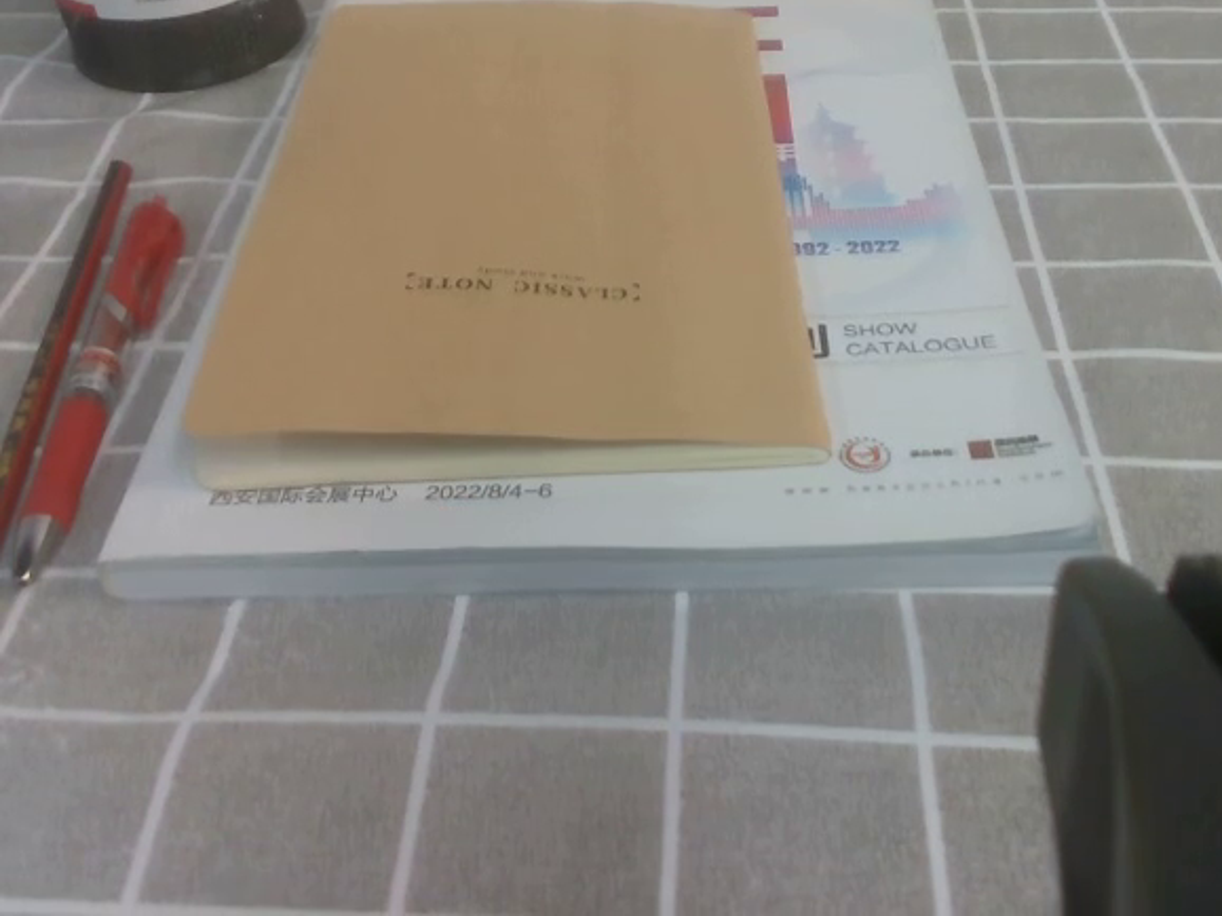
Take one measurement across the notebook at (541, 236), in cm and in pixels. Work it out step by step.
Physical size ≈ 14.5 cm
Endpoints: (241, 247), (790, 228)
Size in pixels = √((790 - 241)² + (247 - 228)²) = 549 px
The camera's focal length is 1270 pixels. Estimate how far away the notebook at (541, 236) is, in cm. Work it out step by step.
Distance from the camera = focal length · physical size / size in pixels = 1270 · 14.5 / 549 = 33.5 cm
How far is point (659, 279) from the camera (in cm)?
32.8
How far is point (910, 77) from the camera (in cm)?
42.3
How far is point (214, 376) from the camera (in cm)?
28.9
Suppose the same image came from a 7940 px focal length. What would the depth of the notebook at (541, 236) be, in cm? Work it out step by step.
Distance from the camera = focal length · physical size / size in pixels = 7940 · 14.5 / 549 = 209.7 cm
